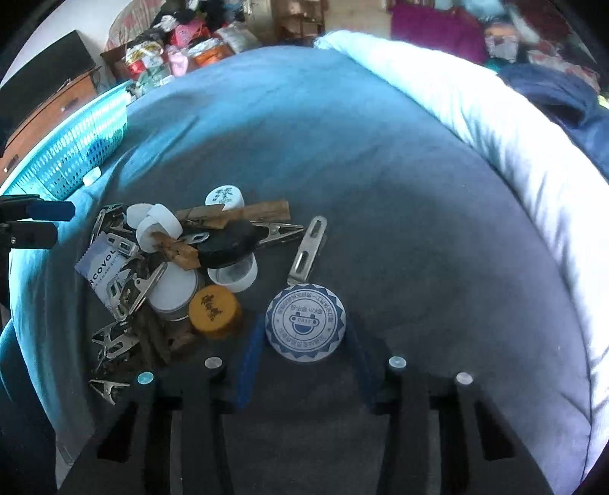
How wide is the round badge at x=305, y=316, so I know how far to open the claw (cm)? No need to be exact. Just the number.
4
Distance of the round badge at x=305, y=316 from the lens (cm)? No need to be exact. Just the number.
12
